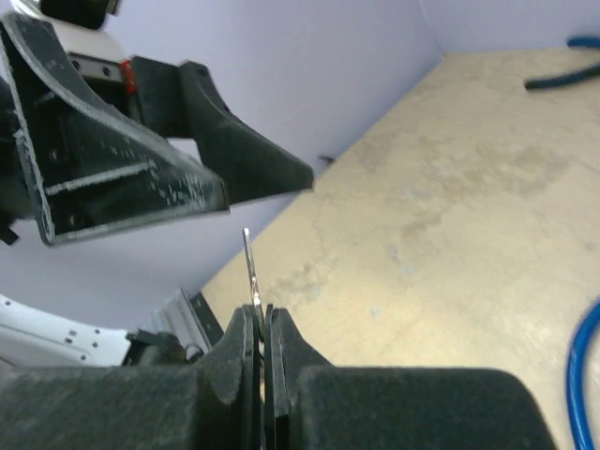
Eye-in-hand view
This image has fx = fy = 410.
> Estimate depth: the point at column 428, row 170. I need it in cm. Digits only.
64.4
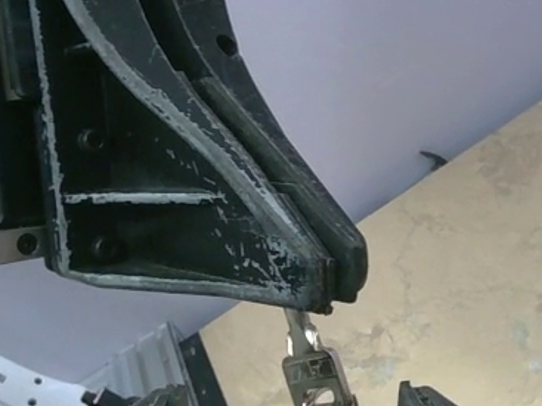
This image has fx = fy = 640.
> Estimate depth: the point at column 49, row 173. I need it in cm. Digits only.
17.8
